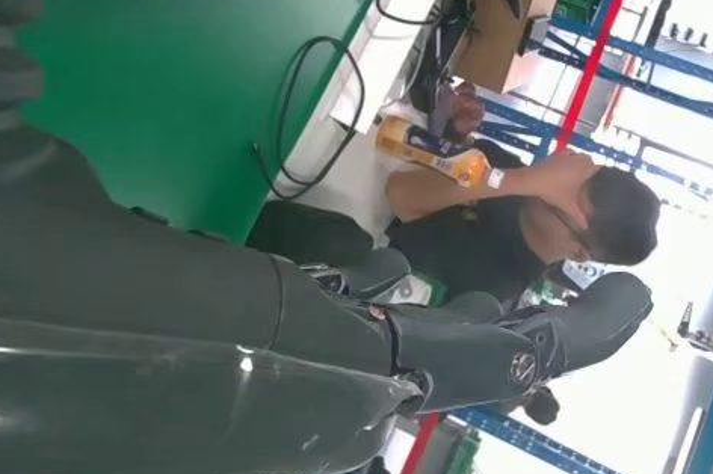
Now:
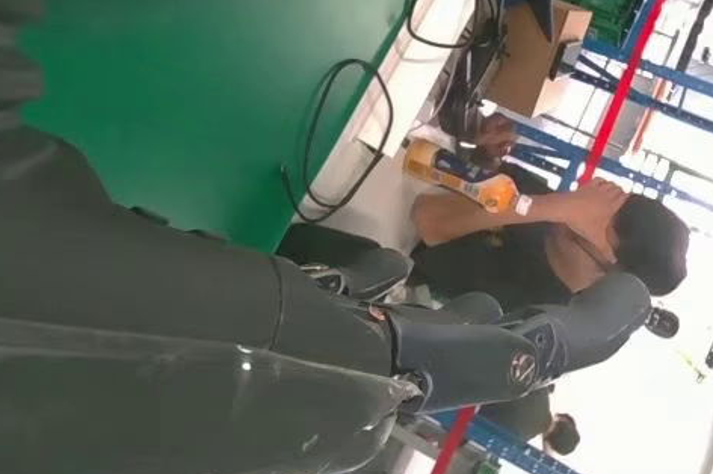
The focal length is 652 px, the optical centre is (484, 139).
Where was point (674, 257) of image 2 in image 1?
[646, 226]
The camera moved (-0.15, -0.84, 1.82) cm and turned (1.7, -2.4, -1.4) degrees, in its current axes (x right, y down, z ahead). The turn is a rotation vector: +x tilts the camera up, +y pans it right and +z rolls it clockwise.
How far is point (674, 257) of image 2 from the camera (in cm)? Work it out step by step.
In image 1: (646, 226)
Lens distortion: small
Corrected for the turn = (646, 226) rotated by (-1.7, 2.4, 1.4) degrees = (674, 251)
Parallax in y = 251 - 257 = -6 px, too small to triangulate
Depth by eye: about 109.1 cm
